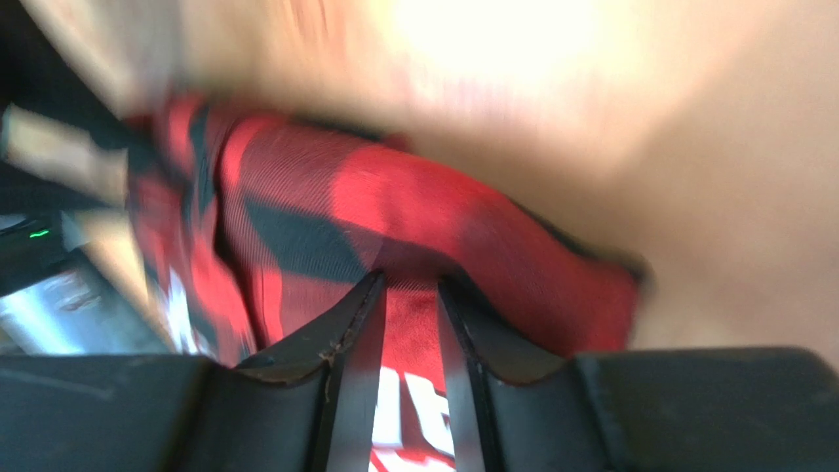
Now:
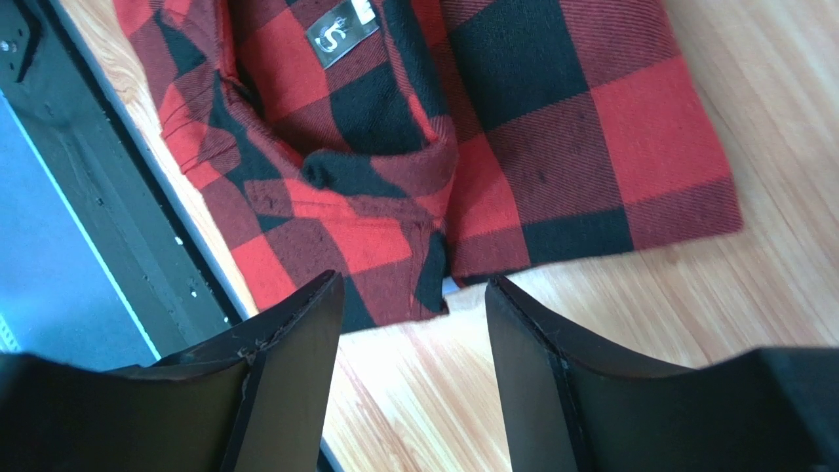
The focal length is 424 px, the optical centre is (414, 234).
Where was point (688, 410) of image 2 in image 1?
on the gripper
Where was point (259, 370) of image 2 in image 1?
on the gripper
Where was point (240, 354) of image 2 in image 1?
on the gripper
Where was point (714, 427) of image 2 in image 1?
on the gripper
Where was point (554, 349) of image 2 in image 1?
on the gripper
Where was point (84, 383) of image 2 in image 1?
on the gripper
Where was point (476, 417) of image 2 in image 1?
out of view
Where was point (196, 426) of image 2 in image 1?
on the gripper
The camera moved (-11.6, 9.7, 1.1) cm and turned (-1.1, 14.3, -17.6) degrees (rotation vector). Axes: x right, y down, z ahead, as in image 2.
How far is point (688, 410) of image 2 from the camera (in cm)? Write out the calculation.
In image 1: it moves with the camera, so can't triangulate
Depth ≈ 4.4 cm
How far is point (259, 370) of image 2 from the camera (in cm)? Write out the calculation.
In image 1: it moves with the camera, so can't triangulate
Depth ≈ 7.6 cm
